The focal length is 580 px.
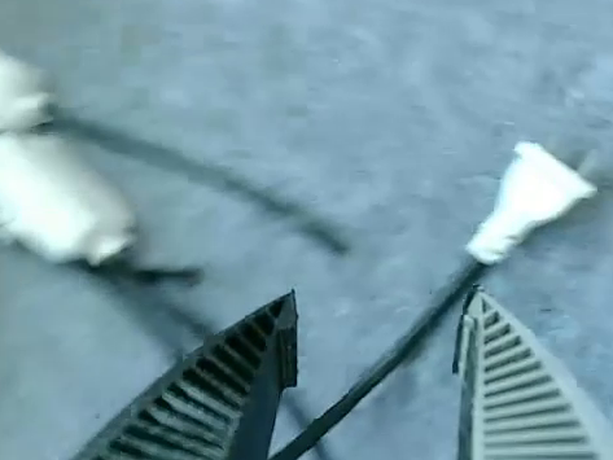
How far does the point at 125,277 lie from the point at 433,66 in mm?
140

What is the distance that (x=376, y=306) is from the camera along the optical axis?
0.203 m

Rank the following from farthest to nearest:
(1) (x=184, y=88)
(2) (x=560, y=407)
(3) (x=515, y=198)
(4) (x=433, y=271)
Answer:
1. (1) (x=184, y=88)
2. (4) (x=433, y=271)
3. (3) (x=515, y=198)
4. (2) (x=560, y=407)

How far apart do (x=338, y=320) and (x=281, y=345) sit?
9.2 cm

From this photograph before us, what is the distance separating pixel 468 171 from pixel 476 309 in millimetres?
85

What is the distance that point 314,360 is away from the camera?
212 mm

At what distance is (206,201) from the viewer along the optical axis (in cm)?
22.0

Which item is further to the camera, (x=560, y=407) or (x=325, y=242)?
(x=325, y=242)

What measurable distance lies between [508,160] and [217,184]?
0.103 meters

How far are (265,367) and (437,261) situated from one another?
0.103 m

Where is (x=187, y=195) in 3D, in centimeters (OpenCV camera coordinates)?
(-4.5, -1.3, 22.2)

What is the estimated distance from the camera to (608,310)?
0.595 feet

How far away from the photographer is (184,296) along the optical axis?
22.6 cm

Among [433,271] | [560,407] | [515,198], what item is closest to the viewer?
[560,407]

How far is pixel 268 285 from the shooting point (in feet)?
0.705

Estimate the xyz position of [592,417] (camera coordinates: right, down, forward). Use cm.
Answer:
(4.3, 2.8, 8.7)

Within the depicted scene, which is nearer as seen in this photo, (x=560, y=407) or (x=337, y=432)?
(x=560, y=407)

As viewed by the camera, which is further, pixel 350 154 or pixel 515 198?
pixel 350 154

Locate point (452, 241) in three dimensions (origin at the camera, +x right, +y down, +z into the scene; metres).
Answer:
(0.049, 0.004, 0.194)

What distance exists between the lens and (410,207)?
0.646 ft

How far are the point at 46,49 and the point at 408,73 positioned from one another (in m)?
0.143

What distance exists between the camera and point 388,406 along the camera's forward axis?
0.205m

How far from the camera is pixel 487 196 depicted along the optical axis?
0.620ft
